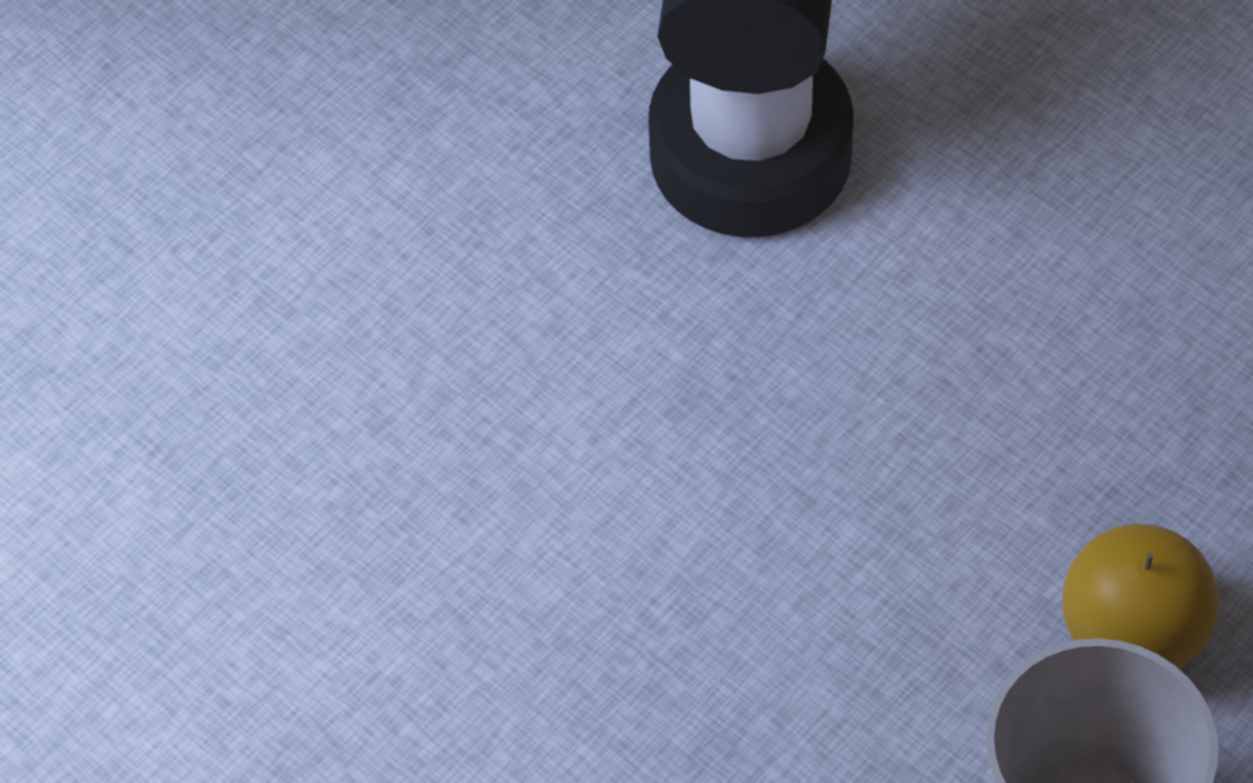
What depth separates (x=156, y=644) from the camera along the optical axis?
133.9 cm

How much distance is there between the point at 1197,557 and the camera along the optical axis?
1.292 m

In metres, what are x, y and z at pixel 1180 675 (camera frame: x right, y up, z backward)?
(0.203, -0.104, -1.233)

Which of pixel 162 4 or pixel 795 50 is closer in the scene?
pixel 795 50

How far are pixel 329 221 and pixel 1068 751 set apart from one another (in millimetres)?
393

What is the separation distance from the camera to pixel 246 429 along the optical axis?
4.555 feet

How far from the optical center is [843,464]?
1.371m

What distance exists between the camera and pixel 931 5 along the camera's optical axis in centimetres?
148.8

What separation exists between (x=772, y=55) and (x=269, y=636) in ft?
1.002

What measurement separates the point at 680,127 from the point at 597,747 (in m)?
0.274

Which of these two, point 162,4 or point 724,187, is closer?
point 724,187

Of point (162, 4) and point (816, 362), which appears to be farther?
point (162, 4)

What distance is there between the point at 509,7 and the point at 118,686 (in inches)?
14.31

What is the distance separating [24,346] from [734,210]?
0.996 feet

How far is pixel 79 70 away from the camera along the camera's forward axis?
148.4cm

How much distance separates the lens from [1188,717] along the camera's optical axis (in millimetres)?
1237

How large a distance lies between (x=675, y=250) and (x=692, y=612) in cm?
17.2

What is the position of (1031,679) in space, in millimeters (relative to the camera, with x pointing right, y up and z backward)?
(150, -107, -1243)

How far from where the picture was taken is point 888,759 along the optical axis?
1304mm

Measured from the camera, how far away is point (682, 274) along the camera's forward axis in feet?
4.660

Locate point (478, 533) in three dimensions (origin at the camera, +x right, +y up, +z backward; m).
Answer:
(-0.060, -0.058, -1.360)
